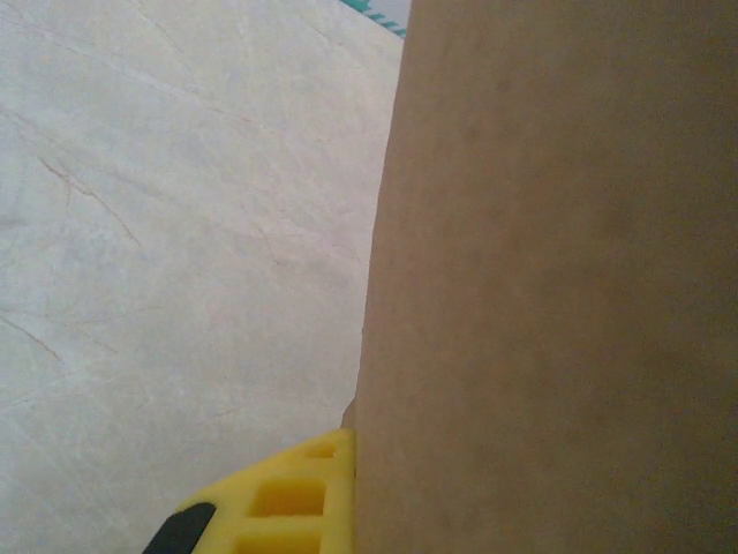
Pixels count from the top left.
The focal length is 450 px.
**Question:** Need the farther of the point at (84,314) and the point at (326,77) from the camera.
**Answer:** the point at (326,77)

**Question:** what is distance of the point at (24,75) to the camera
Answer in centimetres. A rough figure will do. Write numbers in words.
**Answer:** nineteen centimetres

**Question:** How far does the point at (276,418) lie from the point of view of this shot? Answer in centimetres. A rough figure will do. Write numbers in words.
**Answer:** nineteen centimetres

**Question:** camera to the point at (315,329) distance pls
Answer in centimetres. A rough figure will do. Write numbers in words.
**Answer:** twenty-two centimetres

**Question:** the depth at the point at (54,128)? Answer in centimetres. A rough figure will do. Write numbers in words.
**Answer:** nineteen centimetres

